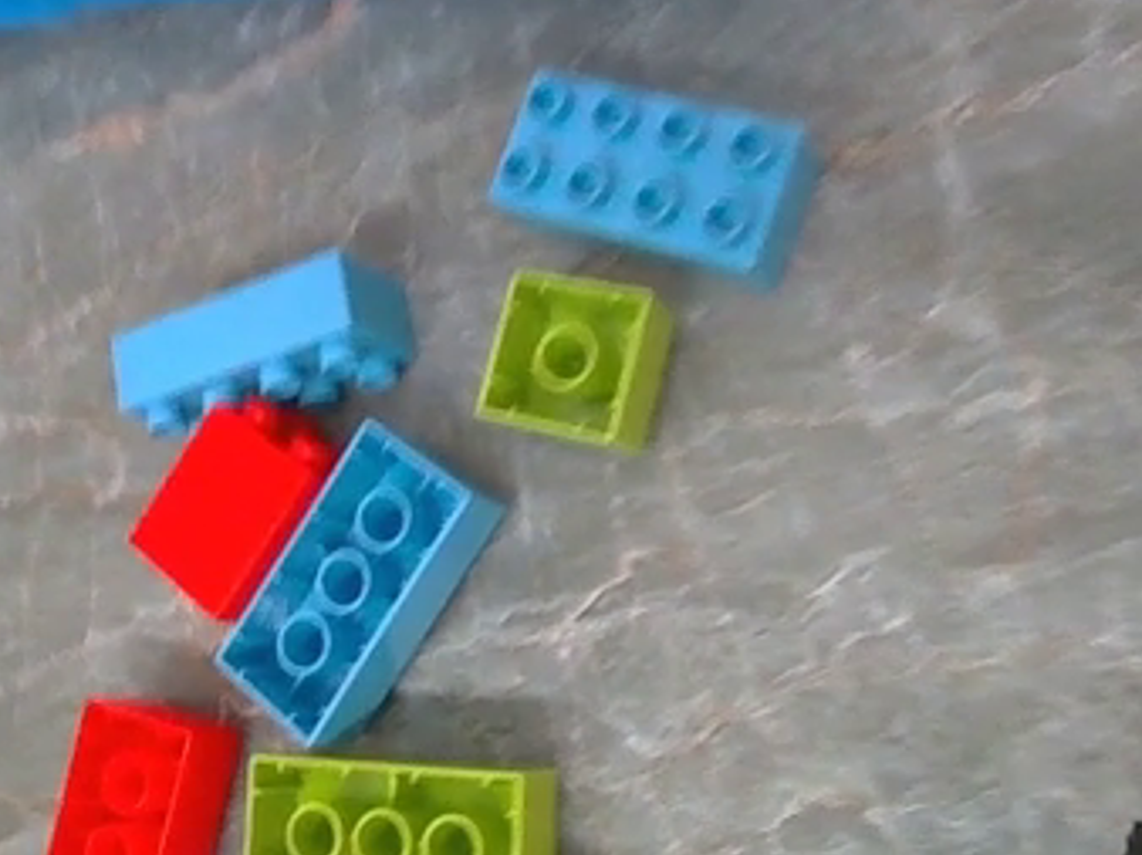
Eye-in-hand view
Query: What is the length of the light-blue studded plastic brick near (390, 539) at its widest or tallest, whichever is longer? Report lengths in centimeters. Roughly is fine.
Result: 7
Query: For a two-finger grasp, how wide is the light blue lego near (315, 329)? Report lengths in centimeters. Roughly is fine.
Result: 3
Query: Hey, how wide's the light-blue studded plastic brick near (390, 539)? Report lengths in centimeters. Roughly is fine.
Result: 4
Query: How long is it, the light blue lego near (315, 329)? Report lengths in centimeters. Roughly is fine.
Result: 7
